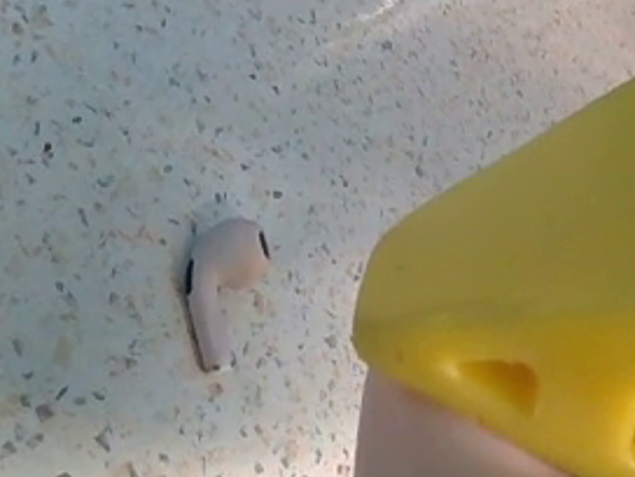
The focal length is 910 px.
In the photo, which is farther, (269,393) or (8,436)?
(269,393)

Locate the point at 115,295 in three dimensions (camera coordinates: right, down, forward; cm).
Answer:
(-3.8, 1.1, 18.5)

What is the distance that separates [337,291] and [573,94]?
245 millimetres

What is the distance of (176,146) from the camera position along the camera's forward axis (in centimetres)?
21.1

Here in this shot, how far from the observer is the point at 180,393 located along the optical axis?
0.622 ft

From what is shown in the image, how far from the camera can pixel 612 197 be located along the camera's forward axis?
2.45 inches

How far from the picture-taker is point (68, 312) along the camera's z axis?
17.6cm

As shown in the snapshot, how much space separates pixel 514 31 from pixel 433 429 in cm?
35.8

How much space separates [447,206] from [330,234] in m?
0.172

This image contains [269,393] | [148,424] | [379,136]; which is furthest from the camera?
[379,136]

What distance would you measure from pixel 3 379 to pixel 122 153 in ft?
0.184

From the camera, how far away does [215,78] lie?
22.9 cm

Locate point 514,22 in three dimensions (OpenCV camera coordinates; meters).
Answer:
(0.090, -0.098, 0.404)

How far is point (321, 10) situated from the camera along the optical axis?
0.276 meters

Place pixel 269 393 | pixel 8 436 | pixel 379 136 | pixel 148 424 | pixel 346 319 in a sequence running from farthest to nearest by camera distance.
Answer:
pixel 379 136 → pixel 346 319 → pixel 269 393 → pixel 148 424 → pixel 8 436

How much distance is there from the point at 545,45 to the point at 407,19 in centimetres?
13.2

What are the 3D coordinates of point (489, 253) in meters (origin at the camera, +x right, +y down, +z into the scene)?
(0.013, 0.001, 0.067)

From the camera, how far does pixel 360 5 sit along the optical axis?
0.297 metres

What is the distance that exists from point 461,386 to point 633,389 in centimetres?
1.3

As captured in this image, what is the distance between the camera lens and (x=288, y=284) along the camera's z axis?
8.89 inches

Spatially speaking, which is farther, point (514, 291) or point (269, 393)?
point (269, 393)

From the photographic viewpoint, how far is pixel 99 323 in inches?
7.08

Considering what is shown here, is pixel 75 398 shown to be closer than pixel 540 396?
No
